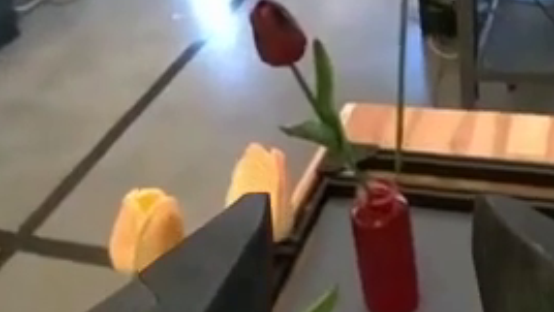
Is the camera closer to the point at column 404, row 164 than to the point at column 48, row 114? Answer yes or no.

Yes.

how far is it the point at column 168, row 153 to the point at column 125, row 5
A rough figure will do.

Roughly 153cm.

Relative to the camera, is the point at column 168, row 153 nearer than the point at column 125, row 75? Answer yes or no.

Yes.

I need the depth offset of the point at column 234, row 52 relative to the point at column 244, row 304, please. A rough figure will do.

Roughly 288cm.

Check: the point at column 125, row 5 nearer than 200cm to camera? Answer yes or no.

No.

